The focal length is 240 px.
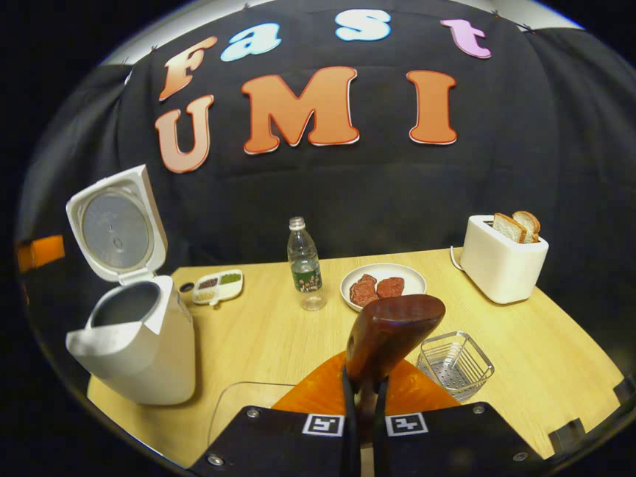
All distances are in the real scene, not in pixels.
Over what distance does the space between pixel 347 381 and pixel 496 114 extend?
0.904 meters

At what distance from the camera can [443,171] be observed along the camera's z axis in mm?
637

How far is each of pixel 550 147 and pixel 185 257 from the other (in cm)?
156.3

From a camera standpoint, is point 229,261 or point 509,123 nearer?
point 509,123

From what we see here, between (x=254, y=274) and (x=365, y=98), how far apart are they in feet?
2.273

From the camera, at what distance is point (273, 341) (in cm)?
42.7

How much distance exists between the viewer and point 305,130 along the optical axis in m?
0.645

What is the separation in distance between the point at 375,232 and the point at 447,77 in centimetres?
65.8

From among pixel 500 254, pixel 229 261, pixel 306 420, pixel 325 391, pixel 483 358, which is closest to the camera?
pixel 306 420

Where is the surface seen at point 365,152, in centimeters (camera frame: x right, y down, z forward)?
(13.1, -29.0, 65.1)

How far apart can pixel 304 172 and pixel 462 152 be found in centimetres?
50.5

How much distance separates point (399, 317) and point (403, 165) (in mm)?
682

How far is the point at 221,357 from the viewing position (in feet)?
1.280

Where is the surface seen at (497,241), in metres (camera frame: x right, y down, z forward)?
(0.350, 0.004, 0.370)

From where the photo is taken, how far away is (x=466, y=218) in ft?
2.238

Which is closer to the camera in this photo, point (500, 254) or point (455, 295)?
point (500, 254)

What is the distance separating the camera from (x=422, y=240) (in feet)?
2.417

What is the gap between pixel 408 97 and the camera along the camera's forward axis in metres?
0.560

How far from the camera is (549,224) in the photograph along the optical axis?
58.7 cm

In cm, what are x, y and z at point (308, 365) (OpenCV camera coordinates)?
(-2.7, 24.5, 35.5)

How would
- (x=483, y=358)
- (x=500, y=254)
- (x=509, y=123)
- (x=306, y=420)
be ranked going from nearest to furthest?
(x=306, y=420)
(x=483, y=358)
(x=500, y=254)
(x=509, y=123)

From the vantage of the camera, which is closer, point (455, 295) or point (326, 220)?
point (455, 295)

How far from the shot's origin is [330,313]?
0.487 m
